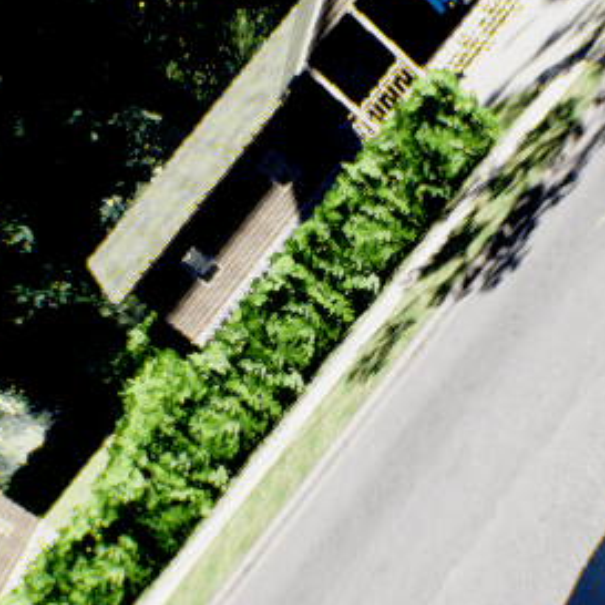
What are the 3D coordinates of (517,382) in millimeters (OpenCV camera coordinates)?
(2356, 870, 7684)

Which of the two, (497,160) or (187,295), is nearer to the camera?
(497,160)

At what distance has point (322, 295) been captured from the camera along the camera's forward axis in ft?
49.4

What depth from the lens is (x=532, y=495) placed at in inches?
243

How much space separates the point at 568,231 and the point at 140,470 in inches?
365

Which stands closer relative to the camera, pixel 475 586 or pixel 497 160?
pixel 475 586

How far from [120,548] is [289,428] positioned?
4.26 meters

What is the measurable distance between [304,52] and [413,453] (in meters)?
18.0

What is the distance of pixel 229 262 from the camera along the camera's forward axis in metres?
29.1

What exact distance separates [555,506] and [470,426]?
6.85 ft

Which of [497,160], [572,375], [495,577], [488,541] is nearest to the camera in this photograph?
[495,577]

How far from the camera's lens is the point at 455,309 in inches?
421

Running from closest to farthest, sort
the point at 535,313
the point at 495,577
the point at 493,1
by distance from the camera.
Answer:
the point at 495,577
the point at 535,313
the point at 493,1

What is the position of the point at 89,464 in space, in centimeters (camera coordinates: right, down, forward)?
(-1326, 1011, 4471)

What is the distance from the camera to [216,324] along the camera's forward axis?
29.3 meters

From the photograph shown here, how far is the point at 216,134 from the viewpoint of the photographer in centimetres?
3082

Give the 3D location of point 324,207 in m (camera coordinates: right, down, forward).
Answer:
(0.46, -1.92, 14.27)

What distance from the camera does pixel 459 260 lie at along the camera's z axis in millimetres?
11623

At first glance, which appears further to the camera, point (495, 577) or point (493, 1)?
point (493, 1)

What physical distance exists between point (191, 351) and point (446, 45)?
1754 centimetres

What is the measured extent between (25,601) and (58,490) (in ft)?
131

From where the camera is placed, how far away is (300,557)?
30.8ft

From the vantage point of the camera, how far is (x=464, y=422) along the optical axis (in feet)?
26.5
